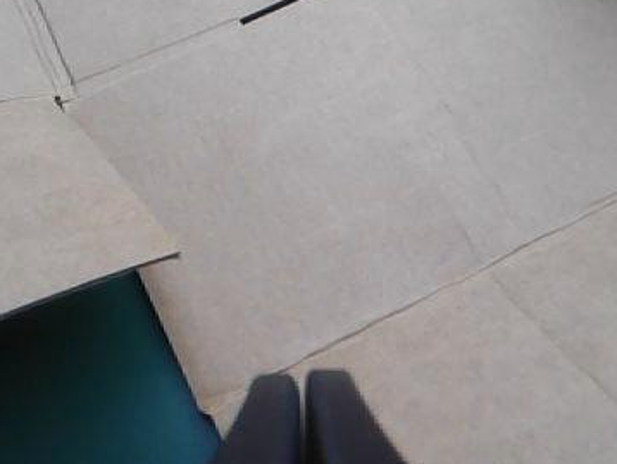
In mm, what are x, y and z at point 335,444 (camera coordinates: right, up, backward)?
(3, -23, -95)

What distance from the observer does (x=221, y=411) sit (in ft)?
0.704

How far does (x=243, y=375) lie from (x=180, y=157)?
64 mm

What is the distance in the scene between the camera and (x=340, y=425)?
0.099 meters

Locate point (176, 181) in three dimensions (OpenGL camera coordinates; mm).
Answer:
(-37, 14, -237)

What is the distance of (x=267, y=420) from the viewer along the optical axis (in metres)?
0.101

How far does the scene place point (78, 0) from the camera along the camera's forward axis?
257mm

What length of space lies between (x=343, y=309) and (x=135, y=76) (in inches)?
3.64

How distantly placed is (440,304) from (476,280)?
0.012 m

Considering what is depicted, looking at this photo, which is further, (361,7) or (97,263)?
(361,7)

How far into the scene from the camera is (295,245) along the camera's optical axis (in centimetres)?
23.0

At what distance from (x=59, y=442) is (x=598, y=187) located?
0.157 metres

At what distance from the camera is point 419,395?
21.6 centimetres

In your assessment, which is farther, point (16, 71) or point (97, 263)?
point (16, 71)

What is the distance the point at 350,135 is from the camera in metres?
0.242

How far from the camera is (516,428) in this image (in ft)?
0.697

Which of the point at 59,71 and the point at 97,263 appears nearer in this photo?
the point at 97,263

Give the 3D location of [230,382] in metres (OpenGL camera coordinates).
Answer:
(-0.020, -0.038, -0.217)

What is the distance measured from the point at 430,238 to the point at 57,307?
0.329 ft

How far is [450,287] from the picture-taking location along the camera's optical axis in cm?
22.6

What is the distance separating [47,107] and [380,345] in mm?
117
